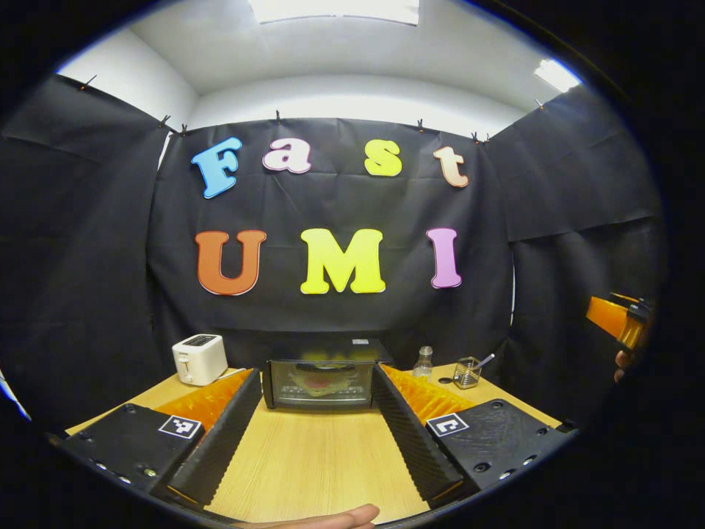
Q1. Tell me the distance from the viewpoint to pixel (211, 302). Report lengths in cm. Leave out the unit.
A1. 79.6

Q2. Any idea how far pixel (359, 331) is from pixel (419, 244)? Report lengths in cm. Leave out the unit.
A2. 47.2

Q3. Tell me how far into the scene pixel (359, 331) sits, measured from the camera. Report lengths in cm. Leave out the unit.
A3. 87.7

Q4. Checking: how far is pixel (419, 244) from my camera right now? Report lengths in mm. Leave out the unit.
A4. 960

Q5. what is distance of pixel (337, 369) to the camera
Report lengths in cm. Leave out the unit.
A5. 51.7

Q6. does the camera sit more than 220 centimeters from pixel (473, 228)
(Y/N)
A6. N

